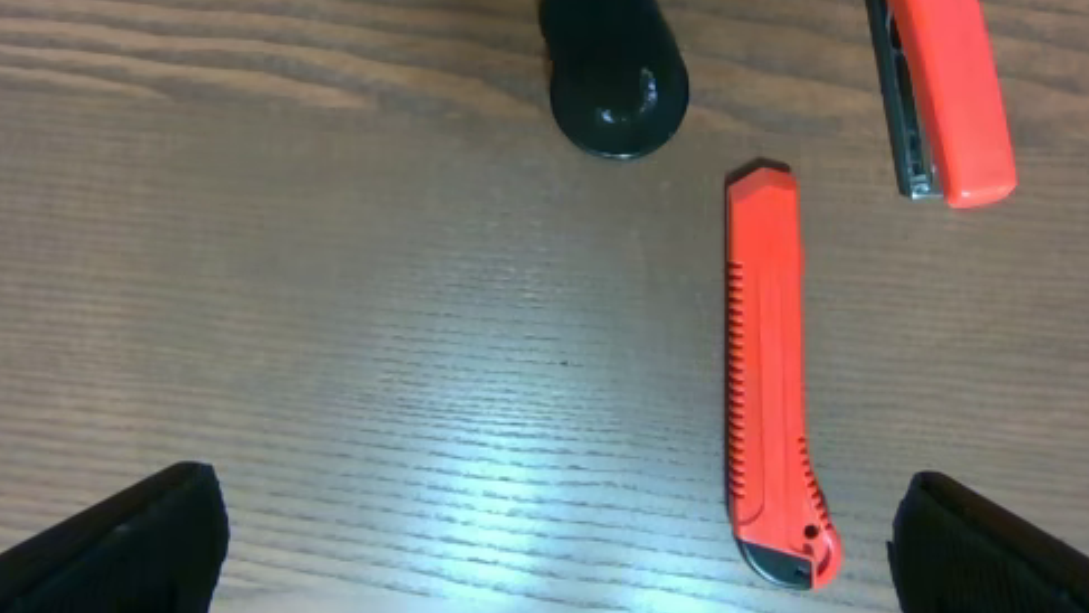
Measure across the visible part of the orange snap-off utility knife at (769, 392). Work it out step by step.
Physical span ≈ 14.5 cm
Edges: (743, 177), (793, 586)
Apparent span = √((793 − 743)² + (586 − 177)²) = 412 px
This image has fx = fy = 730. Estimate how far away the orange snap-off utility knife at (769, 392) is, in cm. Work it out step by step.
Depth = focal length × physical span ÷ apparent span = 730 × 14.5 ÷ 412 = 25.7 cm
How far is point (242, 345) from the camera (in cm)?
26.9
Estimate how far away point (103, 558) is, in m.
0.072
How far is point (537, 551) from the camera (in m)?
0.271
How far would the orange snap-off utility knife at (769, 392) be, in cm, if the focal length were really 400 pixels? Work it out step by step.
Depth = focal length × physical span ÷ apparent span = 400 × 14.5 ÷ 412 = 14.1 cm
